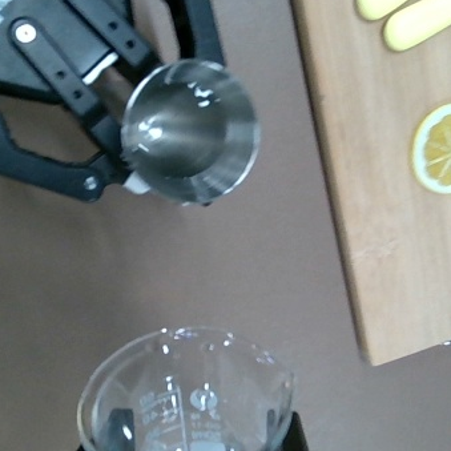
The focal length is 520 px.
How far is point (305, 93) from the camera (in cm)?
32.8
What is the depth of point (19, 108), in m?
0.298
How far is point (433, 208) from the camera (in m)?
0.353
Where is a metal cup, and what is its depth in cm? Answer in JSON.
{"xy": [190, 135], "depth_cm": 18.7}
